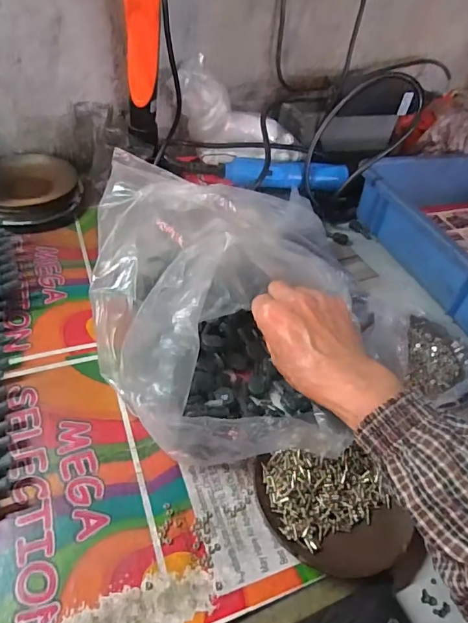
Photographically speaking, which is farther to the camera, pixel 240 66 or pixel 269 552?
pixel 240 66

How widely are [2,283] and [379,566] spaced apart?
0.378 m

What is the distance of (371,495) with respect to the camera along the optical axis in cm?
32.4

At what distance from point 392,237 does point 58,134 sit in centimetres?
44.2

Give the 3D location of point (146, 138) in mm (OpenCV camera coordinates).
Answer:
(-111, -220, 564)

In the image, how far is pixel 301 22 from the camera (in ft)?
1.969

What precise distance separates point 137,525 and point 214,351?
0.153m

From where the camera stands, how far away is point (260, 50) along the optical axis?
1.968 feet

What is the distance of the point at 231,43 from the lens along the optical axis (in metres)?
0.580

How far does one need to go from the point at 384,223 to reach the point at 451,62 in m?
0.411

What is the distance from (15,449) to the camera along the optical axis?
0.325 meters

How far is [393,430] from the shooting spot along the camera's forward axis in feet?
0.931

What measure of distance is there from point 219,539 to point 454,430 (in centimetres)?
16.8

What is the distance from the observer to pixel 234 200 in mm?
435

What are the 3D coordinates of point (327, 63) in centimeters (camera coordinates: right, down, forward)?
(13.7, -36.6, 65.4)

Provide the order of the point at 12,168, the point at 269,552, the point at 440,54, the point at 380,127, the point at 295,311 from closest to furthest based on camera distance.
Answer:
1. the point at 269,552
2. the point at 295,311
3. the point at 12,168
4. the point at 380,127
5. the point at 440,54

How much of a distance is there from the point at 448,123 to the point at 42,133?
1.853 feet

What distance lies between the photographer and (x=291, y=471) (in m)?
0.322

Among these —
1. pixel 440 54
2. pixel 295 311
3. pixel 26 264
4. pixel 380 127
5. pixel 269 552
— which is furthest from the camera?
pixel 440 54

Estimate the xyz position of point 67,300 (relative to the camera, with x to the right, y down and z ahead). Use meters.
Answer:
(-0.166, -0.011, 0.443)

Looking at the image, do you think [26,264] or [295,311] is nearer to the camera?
[295,311]

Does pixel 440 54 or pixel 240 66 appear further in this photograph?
pixel 440 54

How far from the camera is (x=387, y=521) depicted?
0.312m
